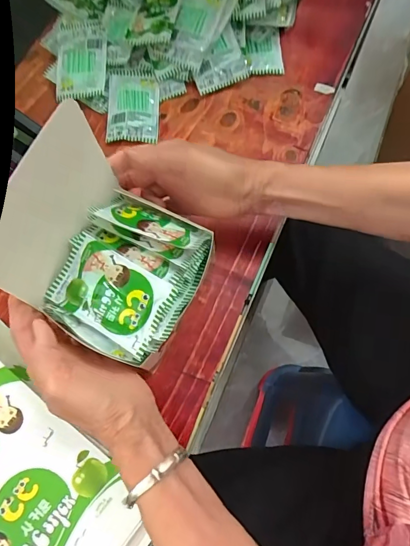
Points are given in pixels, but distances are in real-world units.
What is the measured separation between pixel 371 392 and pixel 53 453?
54.0 cm

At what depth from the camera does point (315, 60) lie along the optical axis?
1.801ft

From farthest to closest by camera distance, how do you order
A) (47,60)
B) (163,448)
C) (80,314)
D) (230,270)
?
(47,60) > (230,270) > (80,314) > (163,448)

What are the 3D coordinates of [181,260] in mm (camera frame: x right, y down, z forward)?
(-21, -11, 350)

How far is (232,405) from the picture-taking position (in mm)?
958

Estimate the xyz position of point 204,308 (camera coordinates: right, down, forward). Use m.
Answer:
(-0.001, 0.038, 0.425)

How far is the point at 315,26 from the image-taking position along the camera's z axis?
0.562 metres

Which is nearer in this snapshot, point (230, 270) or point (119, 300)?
point (119, 300)

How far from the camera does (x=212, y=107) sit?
520 millimetres

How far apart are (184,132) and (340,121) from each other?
0.877 m

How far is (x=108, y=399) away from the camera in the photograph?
299 millimetres

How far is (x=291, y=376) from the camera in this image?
0.749m

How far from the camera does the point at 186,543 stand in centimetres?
26.4

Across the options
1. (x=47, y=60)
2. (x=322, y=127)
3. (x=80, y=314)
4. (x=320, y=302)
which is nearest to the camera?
(x=80, y=314)

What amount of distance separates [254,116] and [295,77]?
84 millimetres

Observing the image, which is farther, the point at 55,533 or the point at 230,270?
the point at 230,270

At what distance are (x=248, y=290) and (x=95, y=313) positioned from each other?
0.535 ft

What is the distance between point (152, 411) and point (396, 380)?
504 millimetres

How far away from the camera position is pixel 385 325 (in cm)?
63.9

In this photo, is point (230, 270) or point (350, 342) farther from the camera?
point (350, 342)

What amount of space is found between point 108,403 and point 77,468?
0.100 metres

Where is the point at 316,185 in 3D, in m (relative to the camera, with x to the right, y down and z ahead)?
(0.102, -0.080, 0.363)

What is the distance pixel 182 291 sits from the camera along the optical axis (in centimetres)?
35.1
